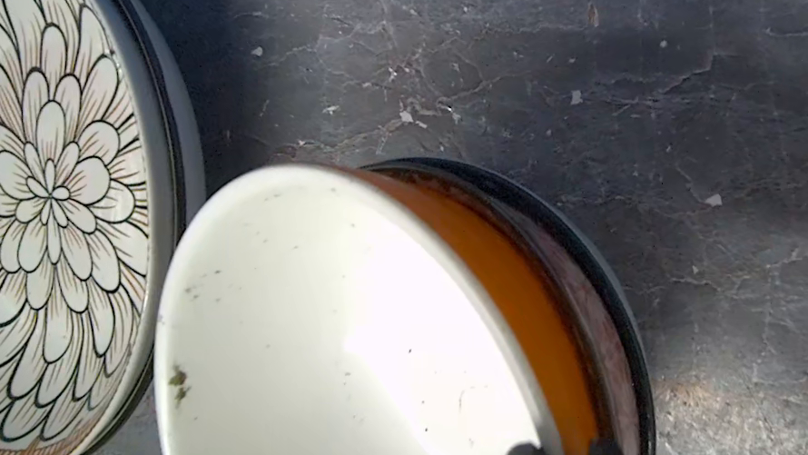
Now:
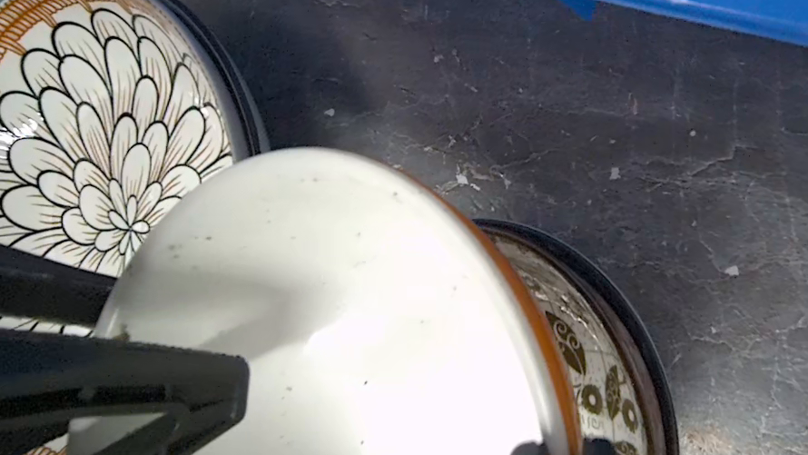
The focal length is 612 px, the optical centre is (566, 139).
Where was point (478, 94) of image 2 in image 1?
[419, 18]
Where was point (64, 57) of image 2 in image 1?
out of view
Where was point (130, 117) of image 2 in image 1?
[39, 72]
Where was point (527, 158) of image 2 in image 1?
[477, 87]
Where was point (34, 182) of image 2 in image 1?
out of view
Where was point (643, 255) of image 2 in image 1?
[612, 189]
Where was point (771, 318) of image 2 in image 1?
[760, 252]
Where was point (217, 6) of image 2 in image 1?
out of view
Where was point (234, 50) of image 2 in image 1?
out of view
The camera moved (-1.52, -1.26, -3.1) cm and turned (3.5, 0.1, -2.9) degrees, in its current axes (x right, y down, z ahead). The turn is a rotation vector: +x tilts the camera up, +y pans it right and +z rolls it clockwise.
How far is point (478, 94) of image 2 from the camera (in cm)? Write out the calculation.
In image 1: (419, 18)
Lens distortion: small, but non-square pixels can throw off triangulation
Depth by eye ≈ 24.9 cm
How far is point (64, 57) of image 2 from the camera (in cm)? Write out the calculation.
In image 1: out of view, so can't triangulate
Depth by eye ≈ 29.0 cm
